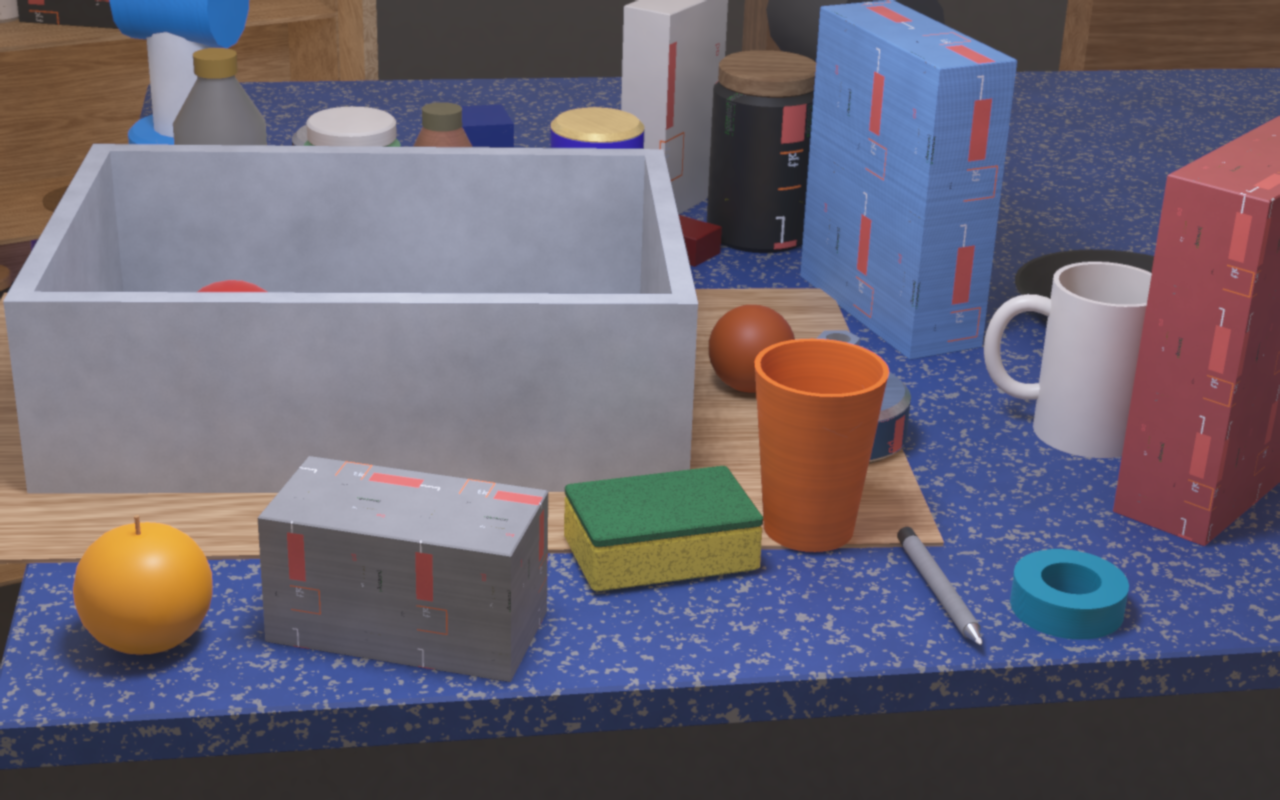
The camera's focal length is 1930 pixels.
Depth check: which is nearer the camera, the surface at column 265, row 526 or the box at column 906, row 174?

The surface at column 265, row 526.

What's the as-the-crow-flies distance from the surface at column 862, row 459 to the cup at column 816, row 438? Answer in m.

0.036 m.

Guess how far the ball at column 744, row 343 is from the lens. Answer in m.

1.218 m.

